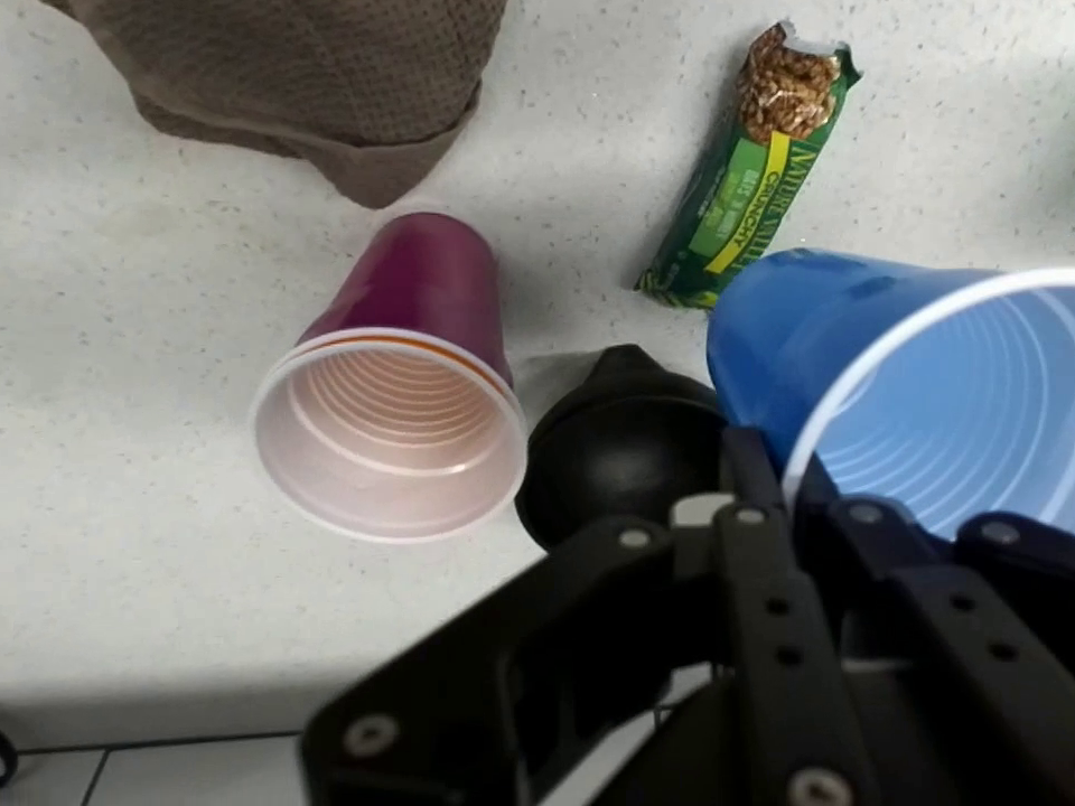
> What distance is there between the small black bowl at (626, 448) and the blue cup at (825, 326) (cm)?
Roughly 26.1 cm
> How long is the green-wrapped granola bar, measured along its longest visible side (cm)?
Roughly 12.0 cm
> How wide do my fingers need to spread to hold the green-wrapped granola bar (cm)?
Roughly 4.2 cm
> Looking at this photo, is the blue cup or the small black bowl farther from where the picture was taken?
The small black bowl
